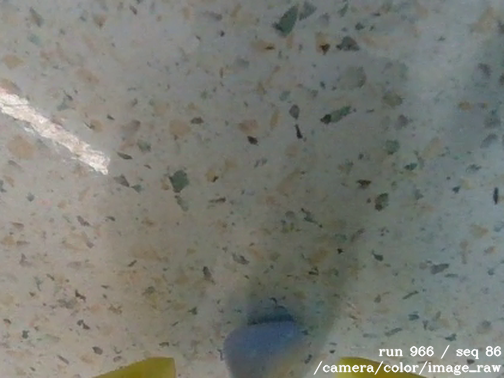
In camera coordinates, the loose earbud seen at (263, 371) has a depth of 3.6 inches.
